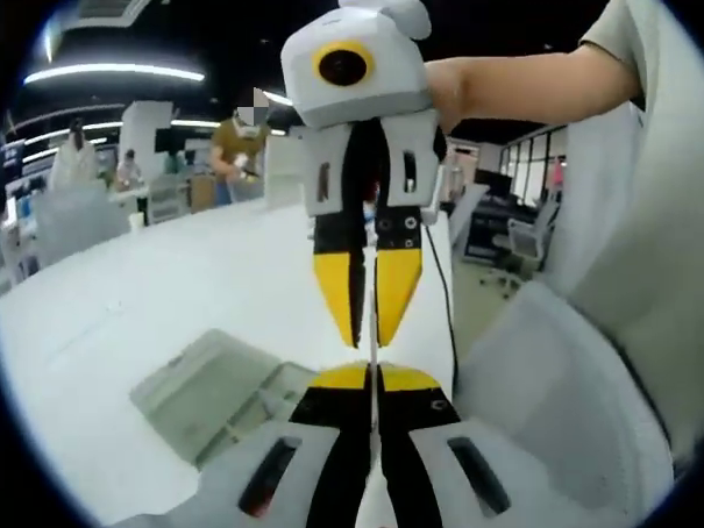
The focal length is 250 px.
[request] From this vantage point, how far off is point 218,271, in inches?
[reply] 20.8 in.
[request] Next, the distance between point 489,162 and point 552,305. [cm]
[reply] Somewhere around 596.1 cm.
